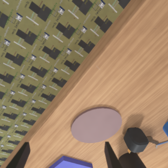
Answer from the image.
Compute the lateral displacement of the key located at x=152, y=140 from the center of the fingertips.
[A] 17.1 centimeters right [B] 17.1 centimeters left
[A] 17.1 centimeters right
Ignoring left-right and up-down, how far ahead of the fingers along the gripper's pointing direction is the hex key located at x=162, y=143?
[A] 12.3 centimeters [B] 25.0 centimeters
[A] 12.3 centimeters
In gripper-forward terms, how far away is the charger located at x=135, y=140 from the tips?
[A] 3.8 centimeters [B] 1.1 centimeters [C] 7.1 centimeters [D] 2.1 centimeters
[C] 7.1 centimeters
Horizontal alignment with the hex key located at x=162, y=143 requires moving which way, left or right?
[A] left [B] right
[B] right
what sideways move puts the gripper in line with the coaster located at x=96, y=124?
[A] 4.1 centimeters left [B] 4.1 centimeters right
[B] 4.1 centimeters right
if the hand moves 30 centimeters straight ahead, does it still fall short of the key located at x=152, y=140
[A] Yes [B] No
[B] No
